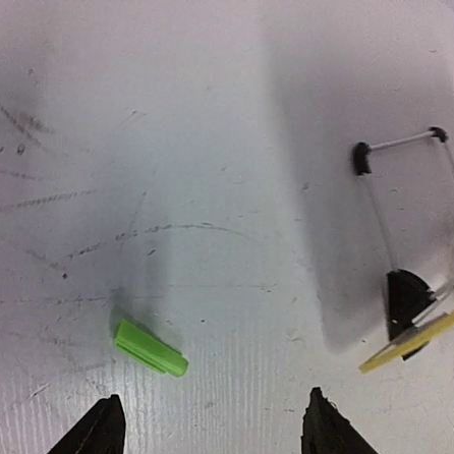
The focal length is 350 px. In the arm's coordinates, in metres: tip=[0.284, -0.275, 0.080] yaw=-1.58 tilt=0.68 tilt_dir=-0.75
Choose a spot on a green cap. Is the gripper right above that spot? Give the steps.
Green cap: pixel (133, 341)
Where the gripper would land: (141, 347)
Offset right in the image ≈ -0.004 m
Offset up in the image ≈ 0.004 m
Image right, in the arm's axes = (cos(yaw), sin(yaw)) = (cos(-1.58), sin(-1.58)) = (-0.009, -1.000)
Image up, in the arm's axes = (-sin(yaw), cos(yaw)) = (1.000, -0.009)
Move = offset right × image right + offset up × image up = -0.004 × (-0.009, -1.000) + 0.004 × (1.000, -0.009) = (0.004, 0.004) m
Goal = tip + move = (0.284, -0.275) + (0.004, 0.004) = (0.288, -0.271) m
Length of the move = √(0.004² + 0.004²) = 0.006 m
Lined up (within 0.02 m)? 0.006 < 0.02, so yes
